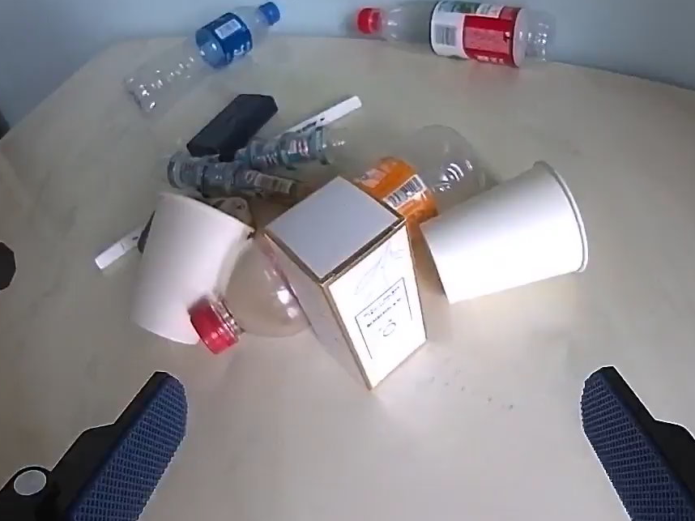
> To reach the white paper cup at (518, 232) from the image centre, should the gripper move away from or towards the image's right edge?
towards
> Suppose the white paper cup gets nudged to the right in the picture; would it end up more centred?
no
